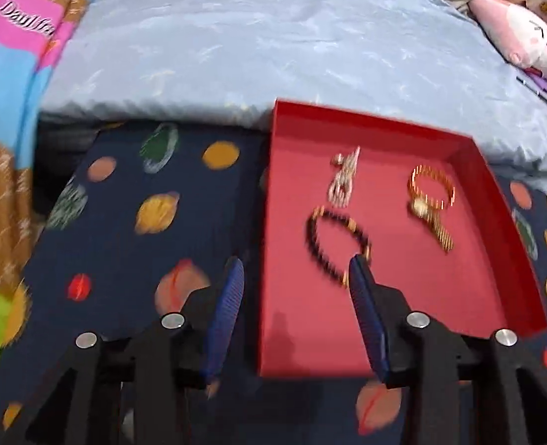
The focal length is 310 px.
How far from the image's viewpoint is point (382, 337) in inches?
2.97

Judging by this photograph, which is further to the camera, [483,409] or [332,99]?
[332,99]

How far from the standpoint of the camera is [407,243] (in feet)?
0.868

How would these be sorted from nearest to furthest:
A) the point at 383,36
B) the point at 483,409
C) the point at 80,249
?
the point at 483,409, the point at 80,249, the point at 383,36

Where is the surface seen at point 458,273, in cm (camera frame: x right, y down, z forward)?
(17.4, 5.4, 25.1)

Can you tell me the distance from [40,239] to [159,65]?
9.19 inches

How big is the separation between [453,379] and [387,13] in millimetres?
778

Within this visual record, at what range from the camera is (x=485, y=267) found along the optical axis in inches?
10.11

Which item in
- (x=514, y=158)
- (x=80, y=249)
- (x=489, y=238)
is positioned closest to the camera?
(x=80, y=249)

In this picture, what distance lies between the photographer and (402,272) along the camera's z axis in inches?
9.73

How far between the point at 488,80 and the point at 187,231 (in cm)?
64.2

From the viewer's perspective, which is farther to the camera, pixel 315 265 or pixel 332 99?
pixel 332 99

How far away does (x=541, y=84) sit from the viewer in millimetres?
597

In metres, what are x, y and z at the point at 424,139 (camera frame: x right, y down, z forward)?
(0.173, -0.091, 0.309)

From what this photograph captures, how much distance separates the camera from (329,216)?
0.268m

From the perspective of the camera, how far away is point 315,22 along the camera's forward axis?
437 millimetres

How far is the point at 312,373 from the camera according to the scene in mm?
195

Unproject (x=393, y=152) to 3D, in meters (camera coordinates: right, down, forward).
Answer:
(0.137, -0.078, 0.324)

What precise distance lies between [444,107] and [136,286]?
42.2 centimetres

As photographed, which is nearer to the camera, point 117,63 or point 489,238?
point 489,238

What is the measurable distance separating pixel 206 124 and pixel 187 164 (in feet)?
0.202

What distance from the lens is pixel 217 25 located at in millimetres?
383

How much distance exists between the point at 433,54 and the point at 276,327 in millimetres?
571
